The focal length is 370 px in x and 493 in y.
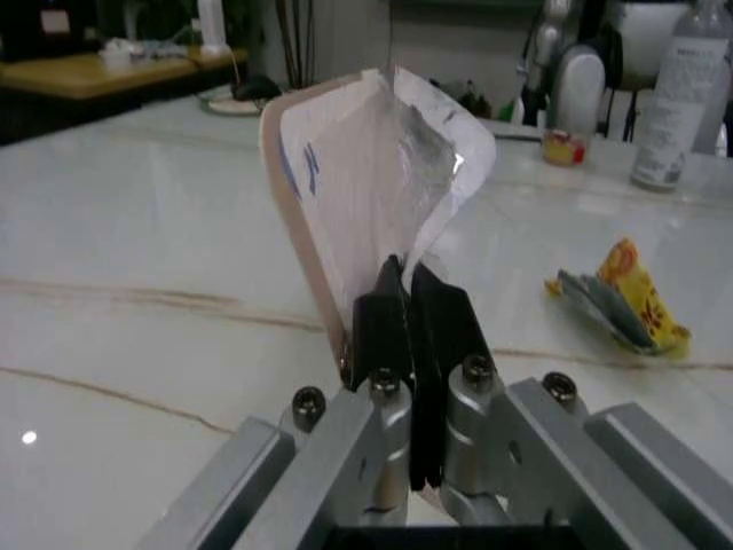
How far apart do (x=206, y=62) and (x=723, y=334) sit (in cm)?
158.7

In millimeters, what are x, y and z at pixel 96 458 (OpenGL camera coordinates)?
(-148, -76, -206)

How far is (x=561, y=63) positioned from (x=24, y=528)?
2.929 ft

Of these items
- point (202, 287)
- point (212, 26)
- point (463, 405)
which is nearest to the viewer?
point (463, 405)

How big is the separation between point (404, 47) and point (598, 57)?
1727 millimetres

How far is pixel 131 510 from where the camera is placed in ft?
0.611

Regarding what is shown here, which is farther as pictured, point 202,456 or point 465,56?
point 465,56

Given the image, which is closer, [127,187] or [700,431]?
[700,431]

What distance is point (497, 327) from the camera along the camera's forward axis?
284mm

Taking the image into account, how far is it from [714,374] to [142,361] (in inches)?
15.58

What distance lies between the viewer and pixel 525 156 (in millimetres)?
568

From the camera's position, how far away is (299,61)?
2.370m

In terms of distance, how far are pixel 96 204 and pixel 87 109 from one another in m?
0.845

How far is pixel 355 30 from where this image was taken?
2348 millimetres

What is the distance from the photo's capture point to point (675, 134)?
0.445m

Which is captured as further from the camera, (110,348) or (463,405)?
(110,348)

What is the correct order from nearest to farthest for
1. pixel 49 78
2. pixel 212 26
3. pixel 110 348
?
pixel 110 348, pixel 49 78, pixel 212 26

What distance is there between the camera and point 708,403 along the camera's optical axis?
23.3 cm

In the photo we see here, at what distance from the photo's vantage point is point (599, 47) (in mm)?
718

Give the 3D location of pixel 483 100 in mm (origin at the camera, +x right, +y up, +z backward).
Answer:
(657, 712, -1987)

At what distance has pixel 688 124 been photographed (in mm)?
438

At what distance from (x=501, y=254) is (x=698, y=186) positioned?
1.140 feet

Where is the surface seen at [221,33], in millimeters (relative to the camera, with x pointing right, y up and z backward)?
(-582, 756, -1532)
